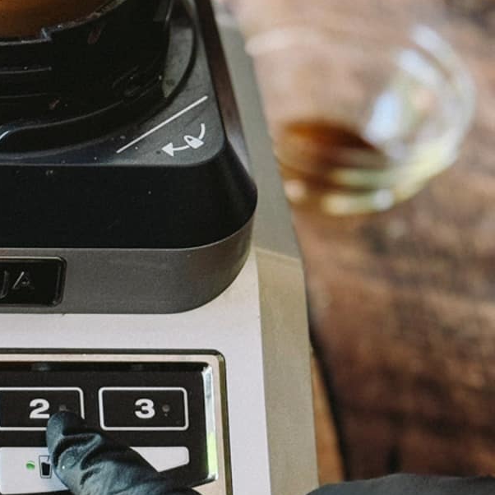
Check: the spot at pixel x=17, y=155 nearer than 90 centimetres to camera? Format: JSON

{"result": true}

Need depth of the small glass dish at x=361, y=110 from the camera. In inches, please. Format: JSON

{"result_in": 41.3}

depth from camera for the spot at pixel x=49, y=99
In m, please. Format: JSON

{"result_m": 0.721}

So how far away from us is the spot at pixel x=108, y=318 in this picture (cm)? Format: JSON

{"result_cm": 72.8}

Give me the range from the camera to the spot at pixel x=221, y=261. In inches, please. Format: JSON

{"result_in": 28.6}

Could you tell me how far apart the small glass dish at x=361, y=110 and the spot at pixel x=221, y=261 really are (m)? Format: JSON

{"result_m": 0.335}

